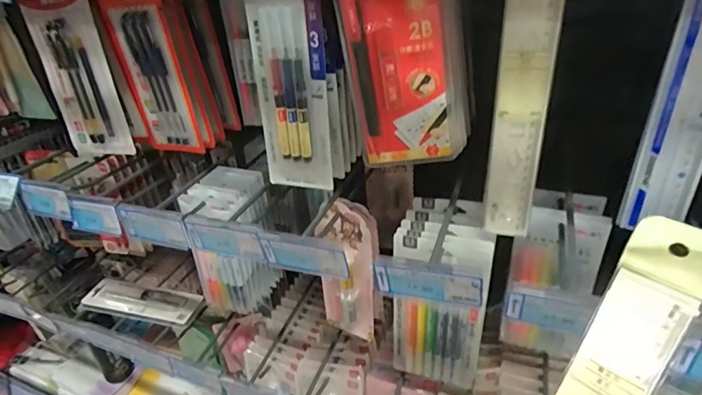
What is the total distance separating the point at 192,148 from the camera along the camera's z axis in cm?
52.0

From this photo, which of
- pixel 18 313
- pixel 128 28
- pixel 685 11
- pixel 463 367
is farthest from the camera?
pixel 18 313

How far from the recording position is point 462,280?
352 millimetres

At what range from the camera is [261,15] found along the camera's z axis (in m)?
0.357

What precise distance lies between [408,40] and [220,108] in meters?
0.295

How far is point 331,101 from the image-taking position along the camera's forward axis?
1.321 feet

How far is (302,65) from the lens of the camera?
0.371m

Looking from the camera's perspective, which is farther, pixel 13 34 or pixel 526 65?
pixel 13 34

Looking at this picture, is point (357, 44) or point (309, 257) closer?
point (357, 44)

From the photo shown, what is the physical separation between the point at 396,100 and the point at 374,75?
0.090 feet

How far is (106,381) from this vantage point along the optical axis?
0.971m

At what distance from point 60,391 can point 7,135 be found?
1.990 ft

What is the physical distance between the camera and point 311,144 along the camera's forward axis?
409mm

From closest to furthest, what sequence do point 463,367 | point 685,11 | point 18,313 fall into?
1. point 685,11
2. point 463,367
3. point 18,313

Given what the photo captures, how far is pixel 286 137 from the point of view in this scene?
0.409 metres

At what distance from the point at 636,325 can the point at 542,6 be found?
21.5 cm

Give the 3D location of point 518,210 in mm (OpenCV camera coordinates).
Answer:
(146, 12, 414)

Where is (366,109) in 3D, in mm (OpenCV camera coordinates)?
(12, -73, 375)

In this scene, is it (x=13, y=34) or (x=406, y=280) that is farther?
(x=13, y=34)

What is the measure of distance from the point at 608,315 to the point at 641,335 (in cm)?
1.6

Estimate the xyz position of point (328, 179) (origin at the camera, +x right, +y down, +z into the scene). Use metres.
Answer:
(-0.022, -0.017, 0.431)

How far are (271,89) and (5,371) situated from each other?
3.853 ft

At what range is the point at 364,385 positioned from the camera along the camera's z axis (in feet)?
2.014
